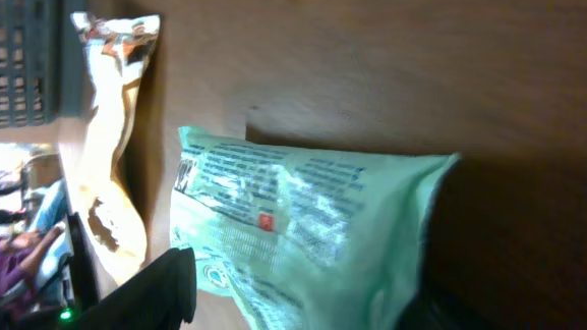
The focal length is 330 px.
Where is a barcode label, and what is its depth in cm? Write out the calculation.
Location: (187, 163)
Edges: (179, 191), (190, 158)
Span in pixels = sqrt((190 - 179)^2 + (191 - 158)^2) = 35 px
True span ≈ 1.4 cm
Depth = focal length * true span / span in pixels = 330 * 1.4 / 35 = 13.2 cm
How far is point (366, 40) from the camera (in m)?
0.106
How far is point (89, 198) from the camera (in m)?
0.320
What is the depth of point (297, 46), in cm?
13.2
